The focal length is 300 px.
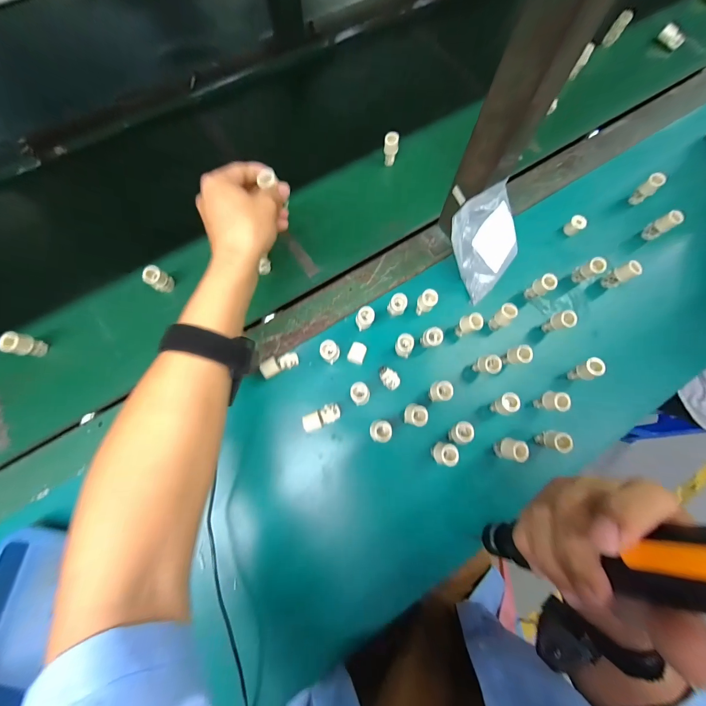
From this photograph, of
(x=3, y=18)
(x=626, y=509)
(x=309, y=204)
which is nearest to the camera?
(x=626, y=509)

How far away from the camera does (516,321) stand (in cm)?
40.3

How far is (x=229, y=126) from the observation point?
0.568 m

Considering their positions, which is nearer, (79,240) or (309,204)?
(309,204)

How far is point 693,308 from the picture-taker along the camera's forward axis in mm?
383

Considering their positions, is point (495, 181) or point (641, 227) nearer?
point (495, 181)

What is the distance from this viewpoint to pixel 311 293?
402mm

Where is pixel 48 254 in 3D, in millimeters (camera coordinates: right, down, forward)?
(-605, -196, 600)

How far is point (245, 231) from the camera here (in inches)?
9.98

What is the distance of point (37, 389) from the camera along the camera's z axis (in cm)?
37.1

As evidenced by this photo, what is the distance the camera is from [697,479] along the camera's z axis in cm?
98.3

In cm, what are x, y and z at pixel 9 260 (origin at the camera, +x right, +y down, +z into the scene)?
(-64.1, -17.3, 56.2)

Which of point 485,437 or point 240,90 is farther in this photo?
point 240,90

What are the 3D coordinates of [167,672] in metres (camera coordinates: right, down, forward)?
(-0.091, 0.157, 0.148)

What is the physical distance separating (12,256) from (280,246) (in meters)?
0.556

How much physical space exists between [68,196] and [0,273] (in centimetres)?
18.9

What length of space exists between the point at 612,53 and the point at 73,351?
3.334 feet

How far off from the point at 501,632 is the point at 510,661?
0.030 meters

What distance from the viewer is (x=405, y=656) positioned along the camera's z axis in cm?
30.5

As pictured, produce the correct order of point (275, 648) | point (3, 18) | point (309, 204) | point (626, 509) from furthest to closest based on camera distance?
1. point (3, 18)
2. point (309, 204)
3. point (275, 648)
4. point (626, 509)

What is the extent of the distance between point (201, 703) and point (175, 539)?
0.078 m

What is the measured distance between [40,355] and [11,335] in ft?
0.122

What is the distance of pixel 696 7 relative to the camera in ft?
1.865
